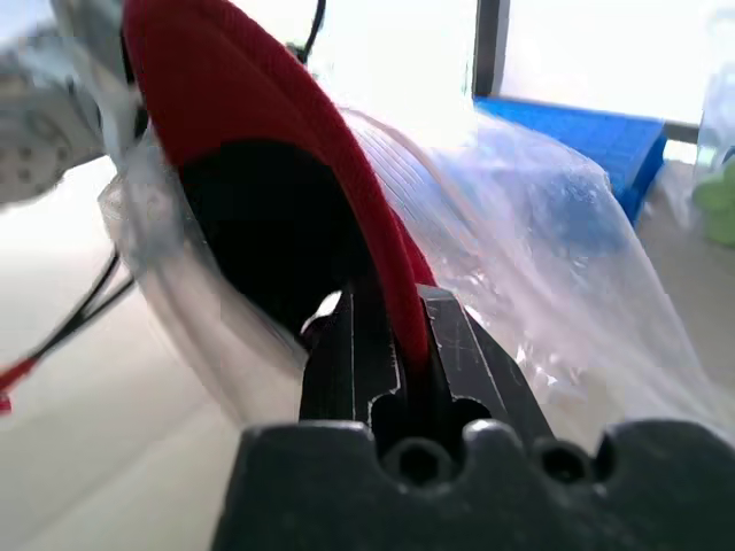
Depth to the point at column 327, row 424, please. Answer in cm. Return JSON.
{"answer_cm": 6.1}
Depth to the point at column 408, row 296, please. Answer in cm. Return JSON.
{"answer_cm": 7.1}
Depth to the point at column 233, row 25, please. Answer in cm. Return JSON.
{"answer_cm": 7.6}
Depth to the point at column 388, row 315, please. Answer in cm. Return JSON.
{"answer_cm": 7.2}
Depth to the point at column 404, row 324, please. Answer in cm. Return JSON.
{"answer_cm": 7.0}
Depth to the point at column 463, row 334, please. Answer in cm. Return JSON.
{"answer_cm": 7.2}
